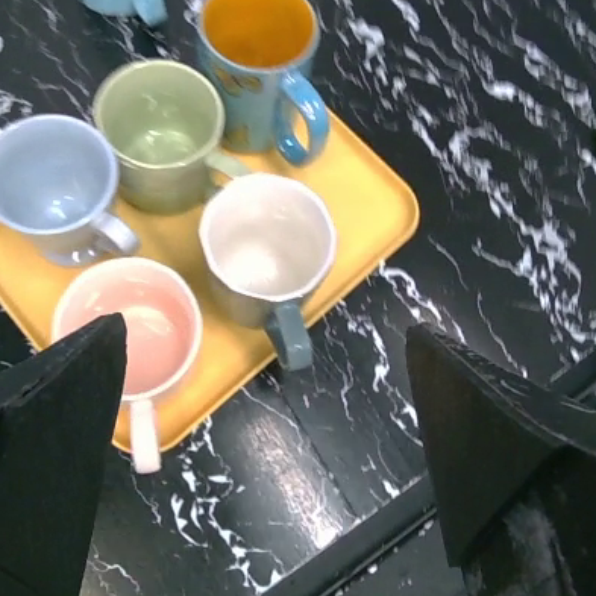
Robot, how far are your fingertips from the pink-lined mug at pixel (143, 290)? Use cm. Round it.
26 centimeters away.
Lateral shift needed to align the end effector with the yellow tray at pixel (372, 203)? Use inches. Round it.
Roughly 3 inches right for the yellow tray at pixel (372, 203).
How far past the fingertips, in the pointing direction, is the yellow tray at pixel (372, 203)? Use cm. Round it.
28 centimeters.
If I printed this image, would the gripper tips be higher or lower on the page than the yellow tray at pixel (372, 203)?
In the image, the gripper tips appear lower than the yellow tray at pixel (372, 203).
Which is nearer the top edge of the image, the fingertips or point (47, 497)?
The fingertips are nearer the top of the image than point (47, 497).
